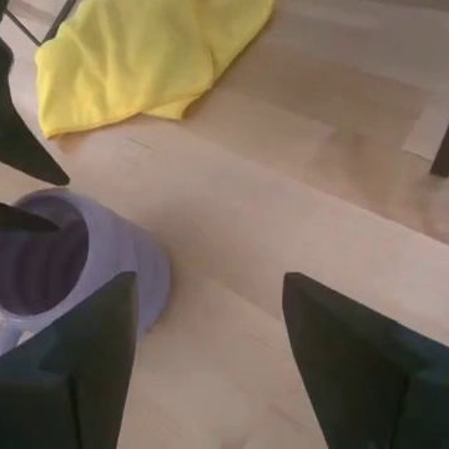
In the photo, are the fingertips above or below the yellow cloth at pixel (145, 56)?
below
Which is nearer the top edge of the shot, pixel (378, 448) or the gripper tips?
the gripper tips
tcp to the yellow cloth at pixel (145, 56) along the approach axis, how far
28.8 cm
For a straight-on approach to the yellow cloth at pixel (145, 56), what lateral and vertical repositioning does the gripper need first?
4.5 cm to the left, then 6.9 cm up
